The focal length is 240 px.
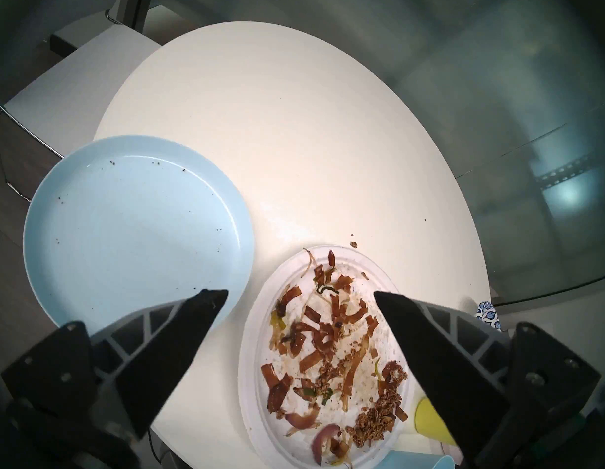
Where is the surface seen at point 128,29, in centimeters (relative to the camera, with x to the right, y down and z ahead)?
(-51.4, -60.4, 53.6)

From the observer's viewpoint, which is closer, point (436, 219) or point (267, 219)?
point (267, 219)

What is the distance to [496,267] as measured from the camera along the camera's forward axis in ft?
4.160

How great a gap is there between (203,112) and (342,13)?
67.9 cm

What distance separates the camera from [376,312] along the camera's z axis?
327 millimetres

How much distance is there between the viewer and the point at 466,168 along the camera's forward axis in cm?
88.4

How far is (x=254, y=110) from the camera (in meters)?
0.317

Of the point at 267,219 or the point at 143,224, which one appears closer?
the point at 143,224

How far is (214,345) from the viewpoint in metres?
0.203

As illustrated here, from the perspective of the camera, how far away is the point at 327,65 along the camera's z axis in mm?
480

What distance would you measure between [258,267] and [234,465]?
0.185 metres

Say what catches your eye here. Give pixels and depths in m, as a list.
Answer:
- light blue plate (134,220): 0.194 m

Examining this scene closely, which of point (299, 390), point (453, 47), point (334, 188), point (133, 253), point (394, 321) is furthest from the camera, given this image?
point (453, 47)

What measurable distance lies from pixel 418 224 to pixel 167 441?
515mm

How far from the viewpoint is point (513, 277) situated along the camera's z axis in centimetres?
127.7

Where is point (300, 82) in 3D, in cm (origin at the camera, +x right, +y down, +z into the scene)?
(-0.3, -26.8, 40.1)

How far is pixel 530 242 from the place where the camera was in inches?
40.20

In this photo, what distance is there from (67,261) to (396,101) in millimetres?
777
